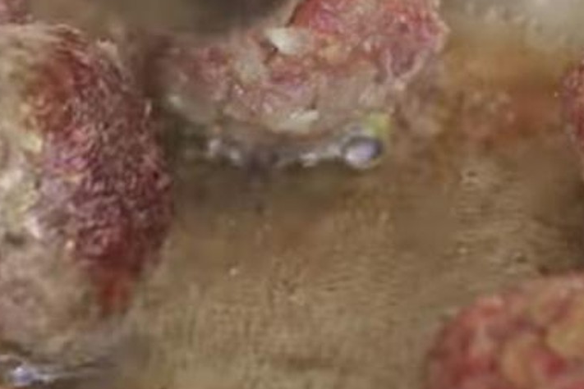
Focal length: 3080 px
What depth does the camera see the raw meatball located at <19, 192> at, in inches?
13.8 inches.
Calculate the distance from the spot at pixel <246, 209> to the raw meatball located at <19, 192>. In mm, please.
50 millimeters.
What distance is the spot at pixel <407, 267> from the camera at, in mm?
388 millimeters.
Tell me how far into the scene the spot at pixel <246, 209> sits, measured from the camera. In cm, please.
39.2 centimeters.
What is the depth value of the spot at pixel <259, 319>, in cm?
38.0 centimeters.
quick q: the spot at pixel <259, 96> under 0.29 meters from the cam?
Nope.
